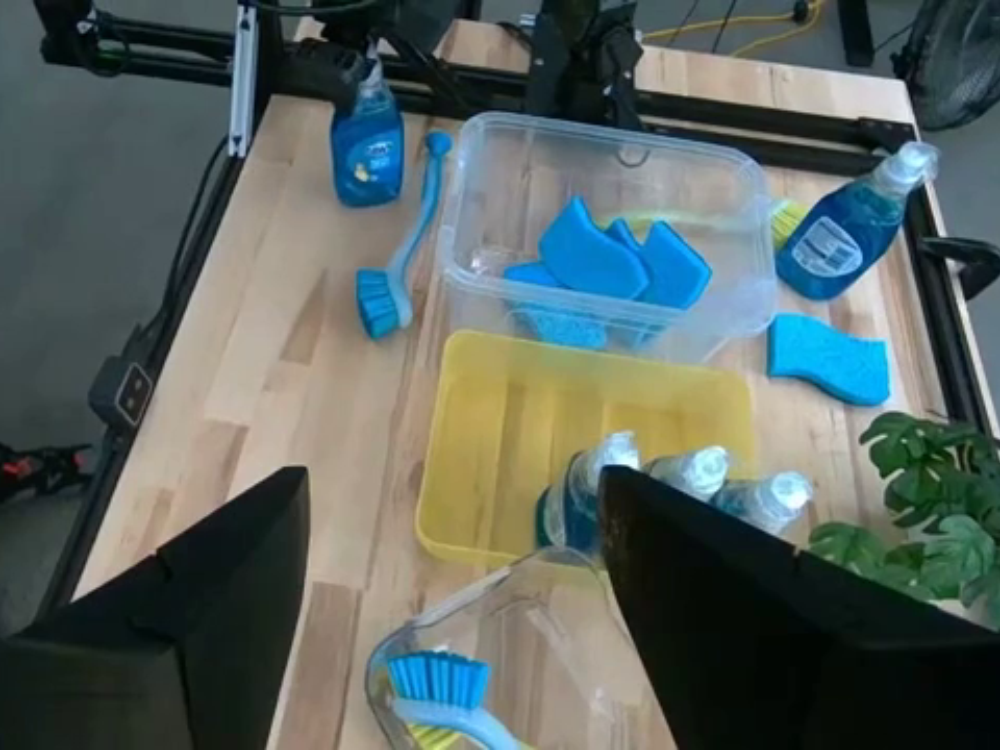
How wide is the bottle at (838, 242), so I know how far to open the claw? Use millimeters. 66 mm or so.
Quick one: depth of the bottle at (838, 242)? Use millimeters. Somewhere near 618 mm.
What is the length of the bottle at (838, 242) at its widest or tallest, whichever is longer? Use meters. About 0.167 m.
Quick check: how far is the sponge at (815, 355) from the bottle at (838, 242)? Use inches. ~4.2 in
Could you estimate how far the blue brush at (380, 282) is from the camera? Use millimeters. Maybe 637 mm.
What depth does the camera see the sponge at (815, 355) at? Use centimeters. I'd say 62.5 cm.
